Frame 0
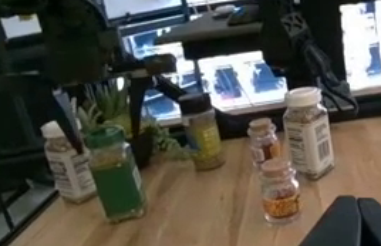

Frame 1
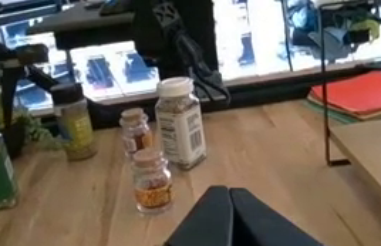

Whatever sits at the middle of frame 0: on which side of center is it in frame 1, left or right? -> left
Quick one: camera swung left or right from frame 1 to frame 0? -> left
